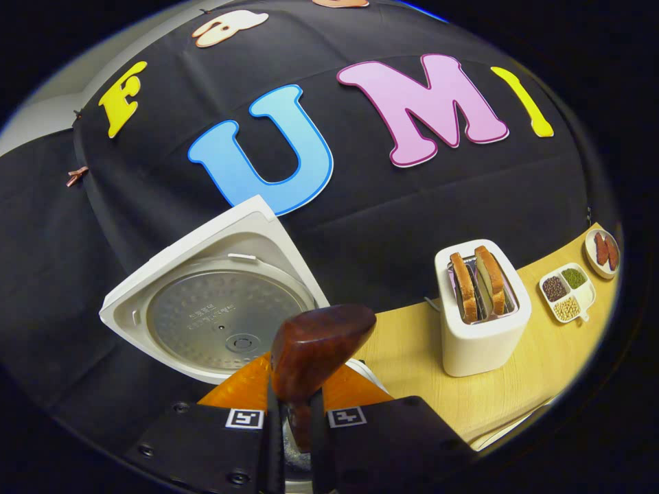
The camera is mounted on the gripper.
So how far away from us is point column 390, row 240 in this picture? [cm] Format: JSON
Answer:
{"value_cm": 50.7}
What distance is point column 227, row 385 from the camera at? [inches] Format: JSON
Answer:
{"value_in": 3.1}
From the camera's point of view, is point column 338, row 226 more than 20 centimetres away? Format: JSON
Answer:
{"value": true}
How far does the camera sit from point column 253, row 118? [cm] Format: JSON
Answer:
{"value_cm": 38.8}
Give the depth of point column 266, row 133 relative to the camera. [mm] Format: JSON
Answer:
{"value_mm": 406}
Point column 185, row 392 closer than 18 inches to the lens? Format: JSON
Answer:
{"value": false}
